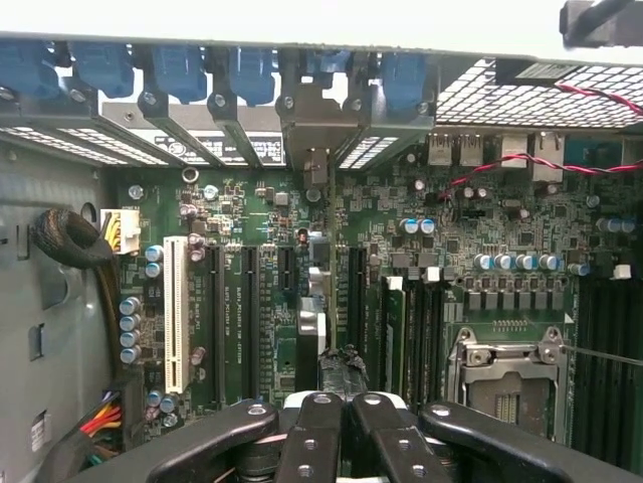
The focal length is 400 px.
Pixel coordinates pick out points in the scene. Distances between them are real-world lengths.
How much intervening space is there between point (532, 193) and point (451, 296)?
7.9 cm

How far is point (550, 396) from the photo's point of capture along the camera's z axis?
9.58 inches

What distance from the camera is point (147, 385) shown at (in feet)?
0.740

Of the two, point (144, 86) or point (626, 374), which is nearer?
point (144, 86)

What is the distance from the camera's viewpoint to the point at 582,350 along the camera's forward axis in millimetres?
224

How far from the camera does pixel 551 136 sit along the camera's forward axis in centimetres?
20.5

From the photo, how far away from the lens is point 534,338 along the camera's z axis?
24.2cm

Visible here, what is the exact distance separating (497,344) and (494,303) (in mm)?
27

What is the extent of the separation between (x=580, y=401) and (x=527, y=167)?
15.3 centimetres

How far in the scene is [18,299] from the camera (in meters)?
0.155

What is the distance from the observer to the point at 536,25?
0.081 metres

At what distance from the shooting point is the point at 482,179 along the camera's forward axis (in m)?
0.231

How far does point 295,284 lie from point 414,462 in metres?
0.159

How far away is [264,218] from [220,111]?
0.113 meters

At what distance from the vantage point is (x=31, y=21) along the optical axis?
7.5 cm

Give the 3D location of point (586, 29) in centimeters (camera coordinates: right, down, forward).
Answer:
(5.5, -4.5, 8.1)

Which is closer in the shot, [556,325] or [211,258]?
[211,258]

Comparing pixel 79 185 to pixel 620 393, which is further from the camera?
pixel 620 393

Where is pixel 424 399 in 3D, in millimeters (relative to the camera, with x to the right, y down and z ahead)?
(62, 92, 237)

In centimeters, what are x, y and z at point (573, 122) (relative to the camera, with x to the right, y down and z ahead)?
(12.3, -6.0, 19.1)

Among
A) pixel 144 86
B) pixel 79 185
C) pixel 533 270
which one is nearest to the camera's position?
pixel 144 86

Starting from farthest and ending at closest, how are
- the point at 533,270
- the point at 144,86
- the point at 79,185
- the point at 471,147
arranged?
1. the point at 533,270
2. the point at 471,147
3. the point at 79,185
4. the point at 144,86

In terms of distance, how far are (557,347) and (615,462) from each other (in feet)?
0.282
